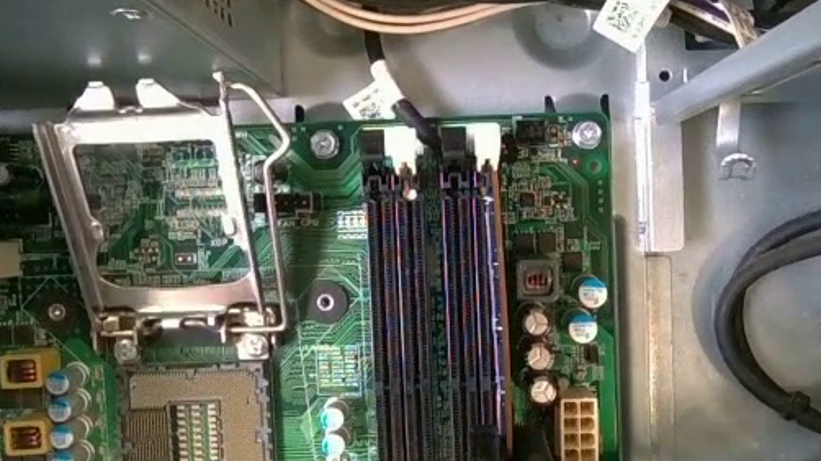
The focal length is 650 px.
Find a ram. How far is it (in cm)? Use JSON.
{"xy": [496, 306], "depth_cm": 17.0}
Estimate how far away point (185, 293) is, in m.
0.171
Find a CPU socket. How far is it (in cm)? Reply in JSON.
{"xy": [187, 437], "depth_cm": 17.9}
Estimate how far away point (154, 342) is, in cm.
17.6
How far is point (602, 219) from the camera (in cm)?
17.9
